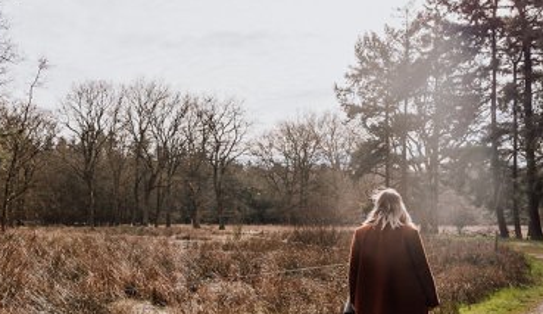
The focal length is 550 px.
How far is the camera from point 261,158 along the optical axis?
6246 centimetres

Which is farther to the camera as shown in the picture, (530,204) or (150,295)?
(530,204)

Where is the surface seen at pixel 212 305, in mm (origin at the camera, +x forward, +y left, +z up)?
(8255, 929, -2327)

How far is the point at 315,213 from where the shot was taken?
31182mm

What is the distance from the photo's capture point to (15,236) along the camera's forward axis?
13.3m

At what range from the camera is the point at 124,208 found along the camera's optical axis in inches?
2280

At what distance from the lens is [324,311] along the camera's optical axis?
799 centimetres

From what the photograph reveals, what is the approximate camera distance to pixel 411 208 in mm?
34611

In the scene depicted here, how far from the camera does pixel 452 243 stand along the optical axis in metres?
19.9

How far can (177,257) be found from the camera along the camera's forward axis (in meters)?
14.1

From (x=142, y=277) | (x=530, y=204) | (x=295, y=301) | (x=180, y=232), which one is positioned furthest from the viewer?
(x=180, y=232)

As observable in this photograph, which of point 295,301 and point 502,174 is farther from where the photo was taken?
point 502,174

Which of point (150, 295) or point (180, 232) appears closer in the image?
point (150, 295)

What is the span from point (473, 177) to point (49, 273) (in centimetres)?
2904

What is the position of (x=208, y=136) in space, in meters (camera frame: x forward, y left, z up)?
(57.53, 6.72, 1.90)

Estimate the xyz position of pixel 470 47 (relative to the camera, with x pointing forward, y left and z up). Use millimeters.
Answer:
(33909, -11495, 6119)

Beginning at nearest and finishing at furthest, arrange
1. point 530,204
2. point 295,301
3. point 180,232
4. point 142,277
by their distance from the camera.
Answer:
point 295,301 < point 142,277 < point 530,204 < point 180,232

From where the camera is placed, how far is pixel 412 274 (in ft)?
16.8

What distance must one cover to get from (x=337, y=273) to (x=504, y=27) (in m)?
24.7

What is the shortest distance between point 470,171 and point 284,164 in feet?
101

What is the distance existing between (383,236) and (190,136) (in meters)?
52.3

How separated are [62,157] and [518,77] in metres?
40.7

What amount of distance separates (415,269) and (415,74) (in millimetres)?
30466
